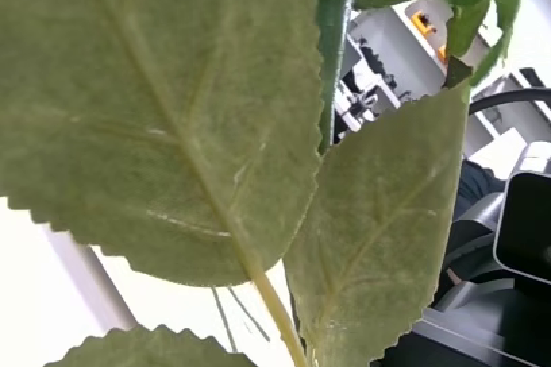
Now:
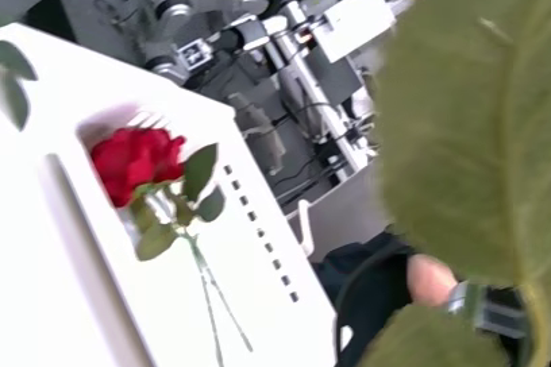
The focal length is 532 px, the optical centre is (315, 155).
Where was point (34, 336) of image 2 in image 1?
[36, 356]
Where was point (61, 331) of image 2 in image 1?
[65, 347]
